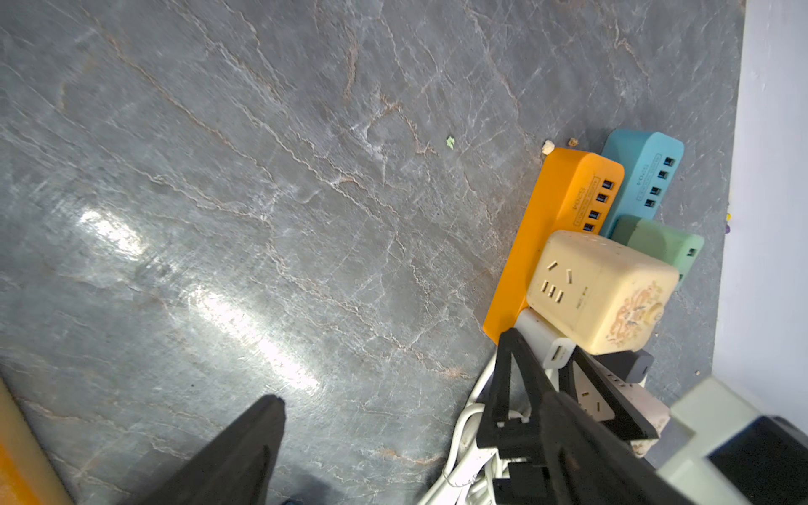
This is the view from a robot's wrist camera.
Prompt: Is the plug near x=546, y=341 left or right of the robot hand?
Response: right

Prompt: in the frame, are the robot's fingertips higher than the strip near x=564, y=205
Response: no

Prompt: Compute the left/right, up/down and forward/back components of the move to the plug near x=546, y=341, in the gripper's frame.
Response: right by 9.8 cm, down by 5.5 cm, forward by 8.7 cm

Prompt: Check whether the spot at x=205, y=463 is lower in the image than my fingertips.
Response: yes

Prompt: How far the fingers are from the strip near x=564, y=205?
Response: around 17.2 cm

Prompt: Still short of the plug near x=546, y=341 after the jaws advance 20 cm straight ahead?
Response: no

